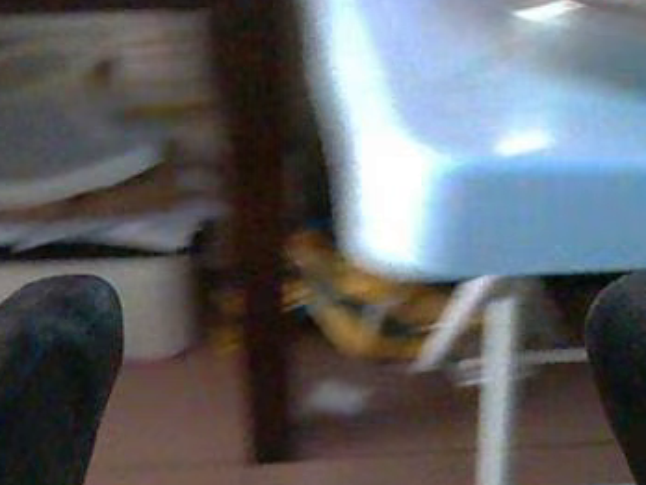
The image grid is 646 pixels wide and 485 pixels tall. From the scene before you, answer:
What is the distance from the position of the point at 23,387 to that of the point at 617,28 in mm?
254

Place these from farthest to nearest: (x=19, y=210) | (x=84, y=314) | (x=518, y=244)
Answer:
(x=19, y=210) → (x=518, y=244) → (x=84, y=314)

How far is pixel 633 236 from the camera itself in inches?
9.78

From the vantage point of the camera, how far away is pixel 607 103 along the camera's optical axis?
0.897 ft

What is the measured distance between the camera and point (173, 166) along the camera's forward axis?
3.522 ft

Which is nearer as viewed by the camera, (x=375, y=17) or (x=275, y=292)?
(x=375, y=17)

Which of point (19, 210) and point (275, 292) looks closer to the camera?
point (275, 292)

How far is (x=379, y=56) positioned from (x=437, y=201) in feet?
0.302

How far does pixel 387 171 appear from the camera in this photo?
254 mm

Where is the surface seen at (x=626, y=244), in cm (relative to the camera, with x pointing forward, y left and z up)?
(25.0, -10.0, -0.1)

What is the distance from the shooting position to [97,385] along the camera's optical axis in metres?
0.090

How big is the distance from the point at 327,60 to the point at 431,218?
0.126 meters

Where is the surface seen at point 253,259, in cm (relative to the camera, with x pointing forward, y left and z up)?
(80.3, 7.3, -1.8)

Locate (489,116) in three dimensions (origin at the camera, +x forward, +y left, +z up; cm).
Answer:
(26.6, -5.8, 4.4)

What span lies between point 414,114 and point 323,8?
0.129 metres

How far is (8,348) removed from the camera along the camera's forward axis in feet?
0.239

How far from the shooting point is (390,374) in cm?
108.9

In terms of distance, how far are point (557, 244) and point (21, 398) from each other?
0.680 feet

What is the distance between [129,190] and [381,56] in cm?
77.0

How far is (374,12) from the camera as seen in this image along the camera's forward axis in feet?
1.156

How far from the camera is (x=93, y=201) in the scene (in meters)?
1.008

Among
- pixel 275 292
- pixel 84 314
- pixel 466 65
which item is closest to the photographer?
pixel 84 314
